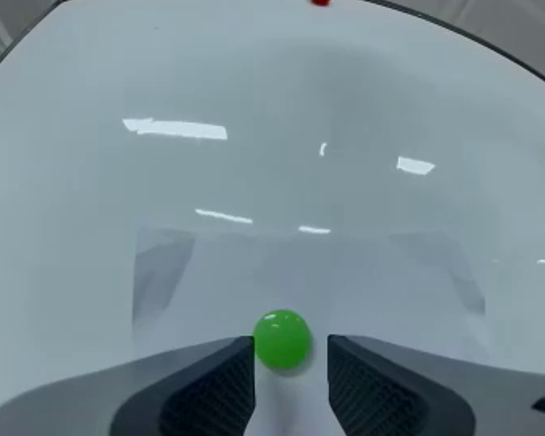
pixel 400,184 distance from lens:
15.5 centimeters
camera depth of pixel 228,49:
20.4 centimeters
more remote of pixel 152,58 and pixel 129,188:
pixel 152,58
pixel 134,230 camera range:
14.5 centimeters
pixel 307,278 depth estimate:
13.4 centimeters
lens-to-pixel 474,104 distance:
18.8 centimeters
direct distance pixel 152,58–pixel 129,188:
14.2 centimeters
